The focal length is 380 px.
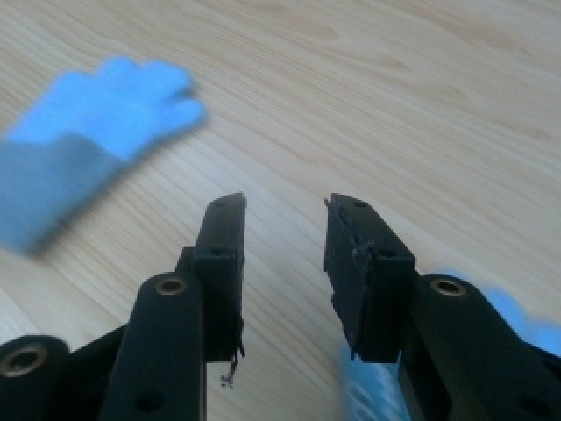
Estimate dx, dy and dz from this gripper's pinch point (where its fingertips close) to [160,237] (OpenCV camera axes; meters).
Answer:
(-0.054, 0.006, 0.058)

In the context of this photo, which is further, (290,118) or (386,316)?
(290,118)

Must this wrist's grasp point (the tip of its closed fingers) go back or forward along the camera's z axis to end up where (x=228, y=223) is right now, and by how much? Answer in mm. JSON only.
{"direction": "back", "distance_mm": 24}

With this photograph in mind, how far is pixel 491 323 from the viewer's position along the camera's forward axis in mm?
65

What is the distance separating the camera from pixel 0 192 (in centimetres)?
15.3

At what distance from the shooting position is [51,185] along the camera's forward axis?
0.159 meters

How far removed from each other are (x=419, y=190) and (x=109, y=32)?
21.3 cm

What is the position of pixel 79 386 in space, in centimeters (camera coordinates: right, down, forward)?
(-3.2, 2.8, 5.9)

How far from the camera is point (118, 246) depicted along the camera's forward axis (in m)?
0.166

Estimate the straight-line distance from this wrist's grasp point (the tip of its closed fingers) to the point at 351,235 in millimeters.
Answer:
30

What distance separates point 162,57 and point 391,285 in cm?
21.0

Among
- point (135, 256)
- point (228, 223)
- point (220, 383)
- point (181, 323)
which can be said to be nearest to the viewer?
point (181, 323)

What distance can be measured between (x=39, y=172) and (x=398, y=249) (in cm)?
15.6

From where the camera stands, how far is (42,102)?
7.69 inches

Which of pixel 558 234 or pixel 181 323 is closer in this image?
pixel 181 323

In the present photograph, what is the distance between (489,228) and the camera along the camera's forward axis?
185 mm

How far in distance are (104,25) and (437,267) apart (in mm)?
246

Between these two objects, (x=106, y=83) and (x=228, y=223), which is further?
(x=106, y=83)

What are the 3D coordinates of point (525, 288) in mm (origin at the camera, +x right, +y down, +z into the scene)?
(104, 33, 172)

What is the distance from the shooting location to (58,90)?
0.660ft

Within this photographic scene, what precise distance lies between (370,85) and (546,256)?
124mm

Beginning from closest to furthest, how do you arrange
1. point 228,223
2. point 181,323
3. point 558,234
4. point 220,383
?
point 181,323 < point 228,223 < point 220,383 < point 558,234

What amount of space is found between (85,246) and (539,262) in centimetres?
20.3

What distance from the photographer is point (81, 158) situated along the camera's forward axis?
17.0cm

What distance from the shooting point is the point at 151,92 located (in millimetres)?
198

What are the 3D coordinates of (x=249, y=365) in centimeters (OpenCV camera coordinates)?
(-1.2, 6.0, 14.7)

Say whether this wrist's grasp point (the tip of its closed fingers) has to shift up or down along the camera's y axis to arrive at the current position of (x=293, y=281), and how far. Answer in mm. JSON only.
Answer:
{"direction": "down", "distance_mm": 24}
